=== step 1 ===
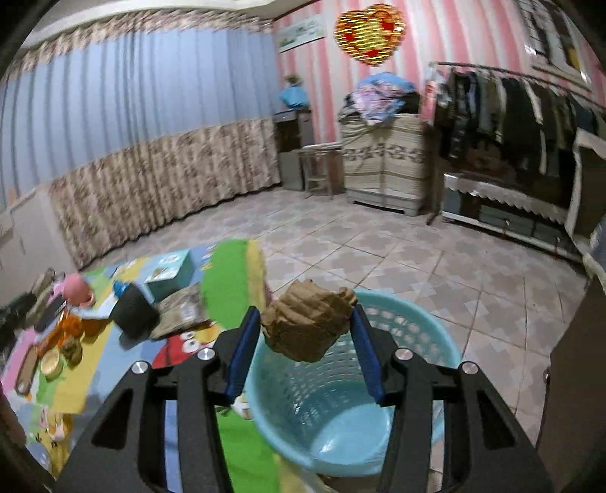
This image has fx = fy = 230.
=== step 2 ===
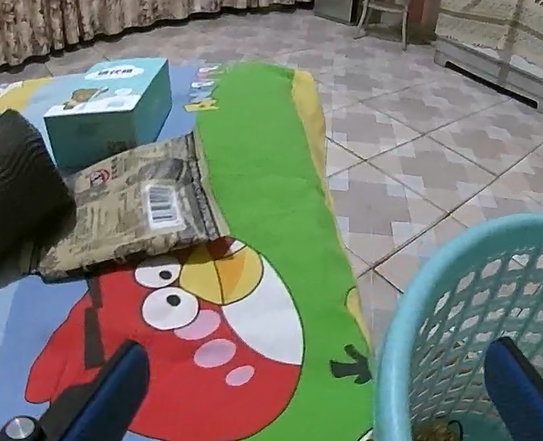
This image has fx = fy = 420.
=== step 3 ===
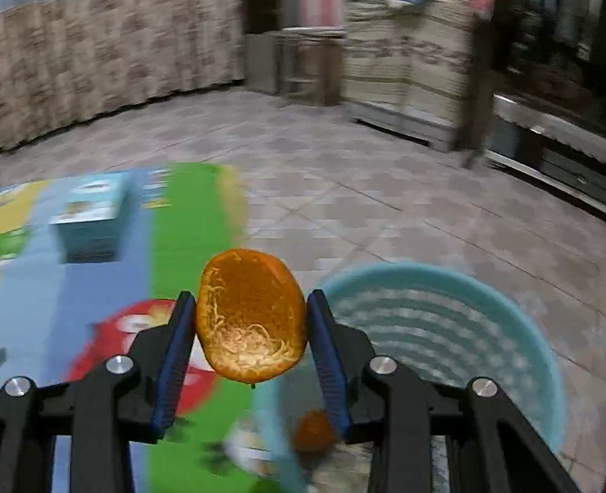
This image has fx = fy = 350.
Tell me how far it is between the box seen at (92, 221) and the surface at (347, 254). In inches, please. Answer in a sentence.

That's roughly 35.1 inches.

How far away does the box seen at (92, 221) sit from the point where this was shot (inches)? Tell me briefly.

Maybe 12.2 inches.

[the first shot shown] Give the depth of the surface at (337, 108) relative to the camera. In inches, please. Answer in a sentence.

That's 92.2 inches.

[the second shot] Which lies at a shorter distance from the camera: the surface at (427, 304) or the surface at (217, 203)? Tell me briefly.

Should be the surface at (427, 304).

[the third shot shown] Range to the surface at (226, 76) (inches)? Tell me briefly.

Depth: 107.7 inches.

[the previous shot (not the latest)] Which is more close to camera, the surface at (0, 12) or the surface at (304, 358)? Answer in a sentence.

The surface at (304, 358) sits closer.

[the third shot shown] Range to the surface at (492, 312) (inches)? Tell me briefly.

Looks like 11.8 inches.

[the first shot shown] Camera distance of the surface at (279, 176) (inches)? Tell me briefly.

121.7 inches from the camera.

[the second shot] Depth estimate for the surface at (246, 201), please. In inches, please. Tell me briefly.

Around 10.0 inches.

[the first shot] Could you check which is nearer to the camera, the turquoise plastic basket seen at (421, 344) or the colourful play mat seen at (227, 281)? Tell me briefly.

The turquoise plastic basket, it seems.

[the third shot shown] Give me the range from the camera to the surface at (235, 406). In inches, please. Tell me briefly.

Approximately 8.9 inches.

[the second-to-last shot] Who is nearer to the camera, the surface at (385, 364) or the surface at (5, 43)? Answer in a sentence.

The surface at (385, 364) is in front.

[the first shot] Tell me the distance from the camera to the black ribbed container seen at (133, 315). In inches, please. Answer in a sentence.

The black ribbed container seen at (133, 315) sits about 10.9 inches away.

